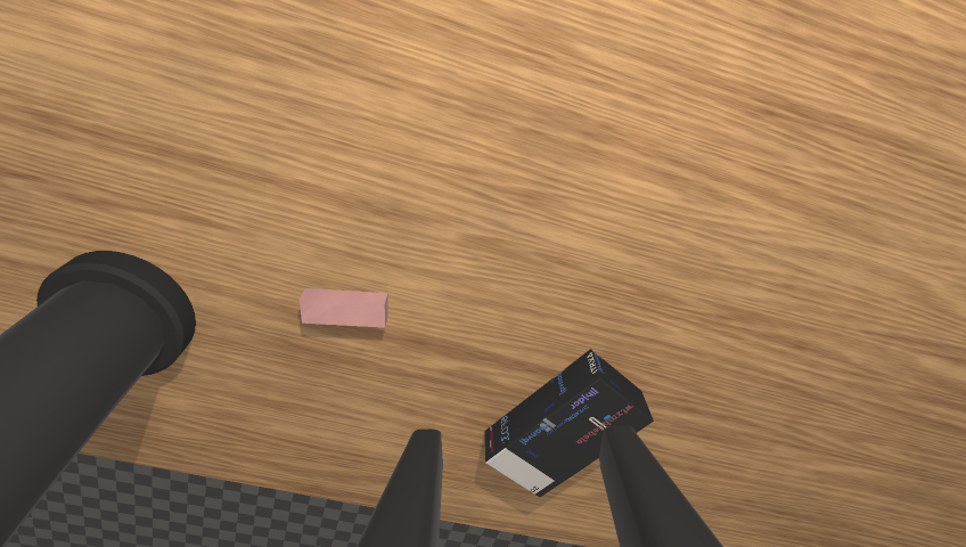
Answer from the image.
Prompt: From the tips of the fingers, how far forward along the approach axis is the block at (344, 308)? Give it in cm. Roughly is fine.
Response: Approx. 20 cm

Prompt: Along the direction of approach, how far does the box at (564, 424) lie ahead of the tips? Give it in cm. Roughly is fine.
Response: Approx. 18 cm

Prompt: How far must I translate sideways so my jaws align with the block at (344, 308)? Give it in cm. Roughly is fine.
Response: 10 cm left

Prompt: how far is the box at (564, 424) off the gripper centerline, left or right? Give it in cm. Roughly is fine.
Response: 5 cm right

